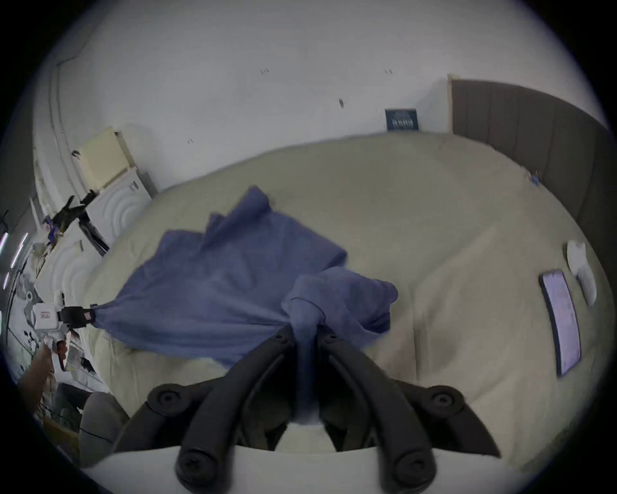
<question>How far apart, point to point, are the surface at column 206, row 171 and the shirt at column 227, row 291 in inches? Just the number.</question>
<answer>47.0</answer>
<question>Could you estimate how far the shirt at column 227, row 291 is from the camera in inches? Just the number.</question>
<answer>9.2</answer>
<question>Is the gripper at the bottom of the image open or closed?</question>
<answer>The gripper is closed on part of the blue item.</answer>
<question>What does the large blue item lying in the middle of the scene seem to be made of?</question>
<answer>Soft woven or knitted fabric</answer>
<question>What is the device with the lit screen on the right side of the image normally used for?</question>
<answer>It appears to be a smartphone, which is normally used for making calls, sending messages and running applications.</answer>
